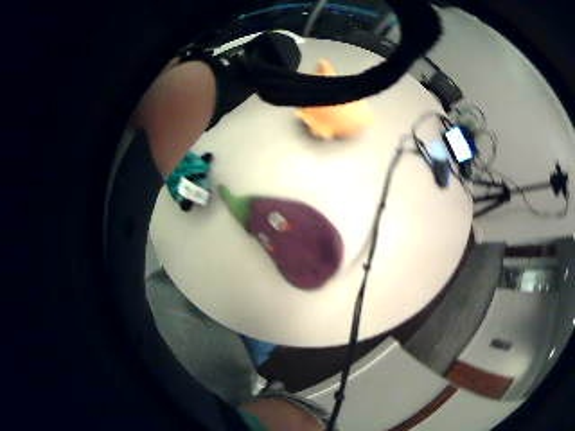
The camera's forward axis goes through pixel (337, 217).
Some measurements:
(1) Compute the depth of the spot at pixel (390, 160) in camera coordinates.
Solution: 0.286 m.
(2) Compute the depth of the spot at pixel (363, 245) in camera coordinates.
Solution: 0.249 m.
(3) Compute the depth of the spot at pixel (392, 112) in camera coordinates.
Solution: 0.309 m.
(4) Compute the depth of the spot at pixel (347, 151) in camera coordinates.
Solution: 0.267 m.
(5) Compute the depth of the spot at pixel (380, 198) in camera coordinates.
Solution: 0.268 m.
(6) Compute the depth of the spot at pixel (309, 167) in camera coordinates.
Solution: 0.241 m.
